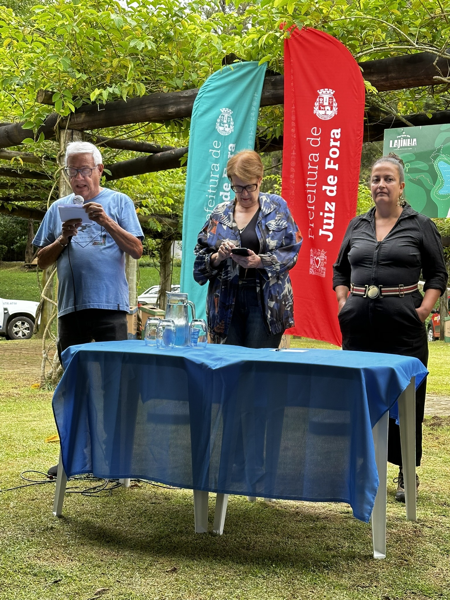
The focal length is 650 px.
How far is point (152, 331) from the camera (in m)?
3.029
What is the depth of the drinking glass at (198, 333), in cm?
300.2
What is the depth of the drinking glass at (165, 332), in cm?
290.6
